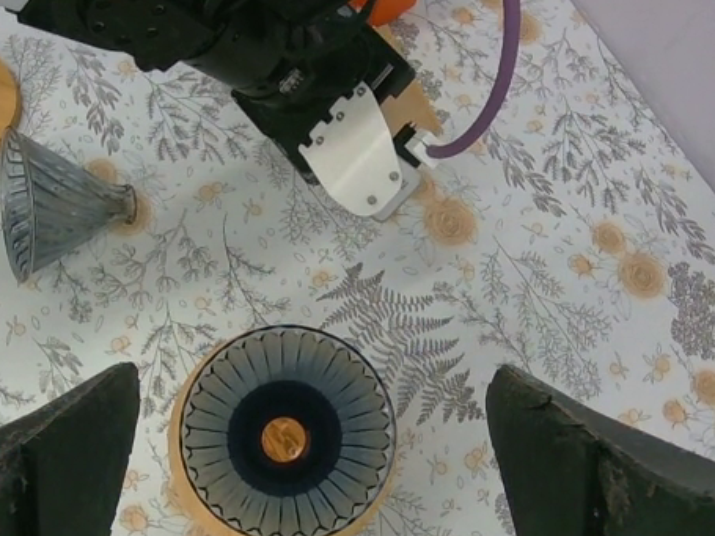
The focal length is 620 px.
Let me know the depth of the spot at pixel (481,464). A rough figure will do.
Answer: Approx. 47 centimeters.
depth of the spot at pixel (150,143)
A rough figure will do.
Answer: Approx. 51 centimeters.
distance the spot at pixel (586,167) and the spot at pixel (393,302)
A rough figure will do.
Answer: Approx. 22 centimeters.
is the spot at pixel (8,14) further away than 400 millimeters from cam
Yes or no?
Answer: Yes.
